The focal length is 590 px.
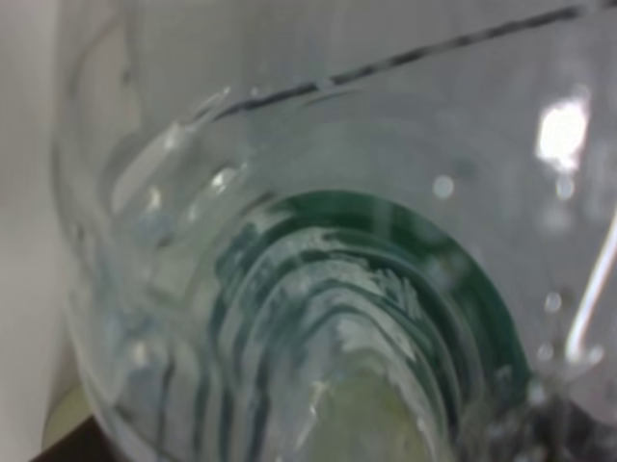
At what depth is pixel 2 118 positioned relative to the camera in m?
0.26

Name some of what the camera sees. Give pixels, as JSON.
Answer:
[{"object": "bottle", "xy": [318, 290]}]

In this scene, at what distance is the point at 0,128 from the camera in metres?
0.26
